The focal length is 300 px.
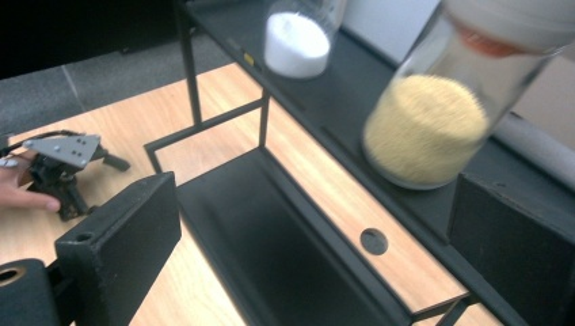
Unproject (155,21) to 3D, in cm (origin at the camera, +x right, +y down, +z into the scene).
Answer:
(-59.8, -64.2, 132.8)

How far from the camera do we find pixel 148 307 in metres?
0.41

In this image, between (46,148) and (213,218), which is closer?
(46,148)

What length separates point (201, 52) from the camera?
1.69 metres

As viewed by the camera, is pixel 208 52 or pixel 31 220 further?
pixel 208 52

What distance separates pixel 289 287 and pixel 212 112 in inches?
16.04

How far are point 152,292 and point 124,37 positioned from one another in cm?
126.9

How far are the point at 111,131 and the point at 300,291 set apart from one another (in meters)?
0.48

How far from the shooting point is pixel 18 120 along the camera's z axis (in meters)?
1.34

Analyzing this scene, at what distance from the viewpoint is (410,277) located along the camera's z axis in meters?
0.48

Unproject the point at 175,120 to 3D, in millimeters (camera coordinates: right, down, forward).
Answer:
(-238, -91, 629)

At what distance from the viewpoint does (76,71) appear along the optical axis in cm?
159.0

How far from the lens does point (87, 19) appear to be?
1.18 metres

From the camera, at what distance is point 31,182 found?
1.393ft

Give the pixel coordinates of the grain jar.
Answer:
(427,122)

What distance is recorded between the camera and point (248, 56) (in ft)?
0.82

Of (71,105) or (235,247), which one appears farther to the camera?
(71,105)

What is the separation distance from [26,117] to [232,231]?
1454 millimetres
